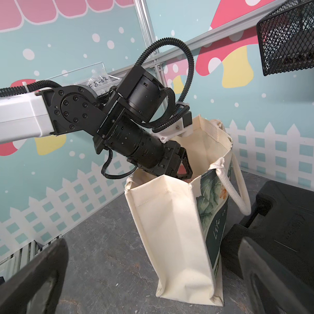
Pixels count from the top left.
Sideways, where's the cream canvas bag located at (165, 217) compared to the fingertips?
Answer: To line the gripper up with the cream canvas bag located at (165, 217), it needs to move 17 mm right.
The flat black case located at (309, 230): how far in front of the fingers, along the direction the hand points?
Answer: Depth-wise, along the approach, the flat black case located at (309, 230) lies in front of the fingers by 168 mm.
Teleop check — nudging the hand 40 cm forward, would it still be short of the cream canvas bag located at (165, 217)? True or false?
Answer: False
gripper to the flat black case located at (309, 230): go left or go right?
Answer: With the gripper as reference, the flat black case located at (309, 230) sits to the right.
